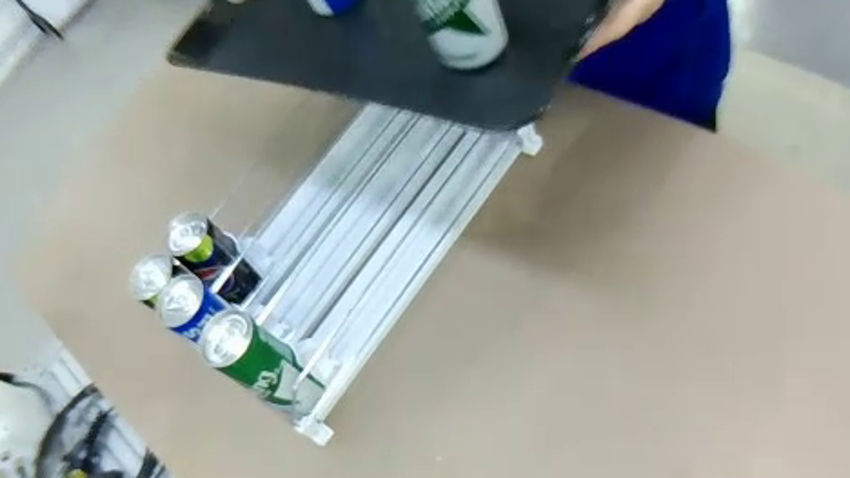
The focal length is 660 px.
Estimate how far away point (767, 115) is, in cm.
151.9
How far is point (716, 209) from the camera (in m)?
0.55
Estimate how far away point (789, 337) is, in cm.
48.0
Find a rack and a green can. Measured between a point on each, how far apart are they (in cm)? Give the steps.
Rack: pixel (345, 249), depth ≈ 68.7 cm
Green can: pixel (260, 362), depth ≈ 52.8 cm
Difference across the image ≈ 12.5 cm
Depth difference = 68.7 − 52.8 = 15.9 cm
Total distance = √(difference across the image² + depth difference²) = √(12.5² + 15.9²) = 20.2 cm
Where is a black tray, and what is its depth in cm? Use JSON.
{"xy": [369, 53], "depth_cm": 53.0}
